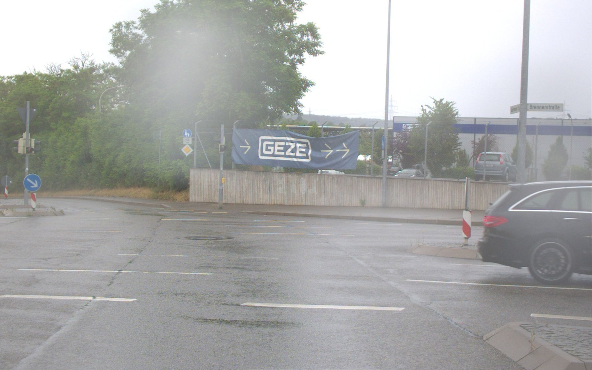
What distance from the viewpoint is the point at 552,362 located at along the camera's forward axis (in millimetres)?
7869

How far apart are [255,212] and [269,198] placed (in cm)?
596

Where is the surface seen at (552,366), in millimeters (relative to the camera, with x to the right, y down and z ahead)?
(1896, 1347, 7732)

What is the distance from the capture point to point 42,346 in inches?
357

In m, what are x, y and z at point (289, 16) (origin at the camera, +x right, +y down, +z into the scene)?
(-0.25, -7.91, 50.99)

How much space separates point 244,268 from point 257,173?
2841cm

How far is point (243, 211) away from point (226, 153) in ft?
34.3

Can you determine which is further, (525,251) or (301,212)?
(301,212)

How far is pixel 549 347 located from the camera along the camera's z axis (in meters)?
8.30

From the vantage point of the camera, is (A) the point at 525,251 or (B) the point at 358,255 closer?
(A) the point at 525,251

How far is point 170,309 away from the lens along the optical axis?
1158 cm

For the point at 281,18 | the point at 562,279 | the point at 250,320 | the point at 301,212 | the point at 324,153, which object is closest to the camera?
the point at 250,320

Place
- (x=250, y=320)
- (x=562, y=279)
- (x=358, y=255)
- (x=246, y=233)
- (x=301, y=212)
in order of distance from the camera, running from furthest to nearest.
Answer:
1. (x=301, y=212)
2. (x=246, y=233)
3. (x=358, y=255)
4. (x=562, y=279)
5. (x=250, y=320)

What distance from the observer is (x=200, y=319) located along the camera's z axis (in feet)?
34.8

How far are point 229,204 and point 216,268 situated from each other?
25228 millimetres

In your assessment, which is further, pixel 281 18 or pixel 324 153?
pixel 281 18

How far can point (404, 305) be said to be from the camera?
39.2 ft

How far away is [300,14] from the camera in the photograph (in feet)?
171

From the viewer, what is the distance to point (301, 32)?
50284 mm

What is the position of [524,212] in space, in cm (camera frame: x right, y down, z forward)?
(324, 44, 1480)

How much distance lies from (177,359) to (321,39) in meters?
43.0

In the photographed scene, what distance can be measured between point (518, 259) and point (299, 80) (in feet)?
115

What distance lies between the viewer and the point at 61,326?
1028 centimetres
